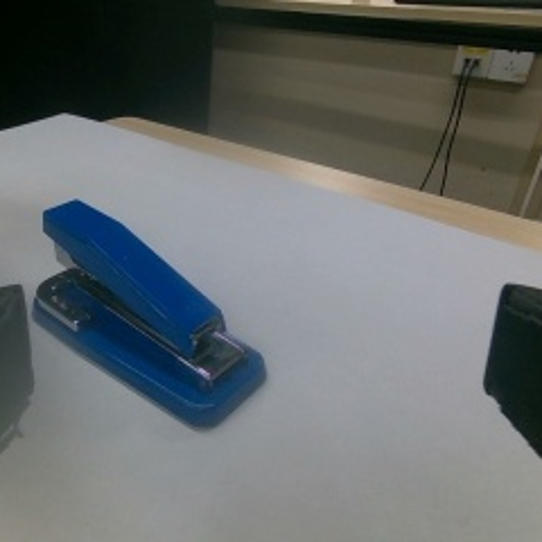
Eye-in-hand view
Query: Set the gripper width for the stapler near <120, 306>: how wide is it? No need to be exact.
Result: 58 mm
Query: What's the z-distance of the stapler near <120, 306> from the camera? No need to be exact.
Result: 244 mm
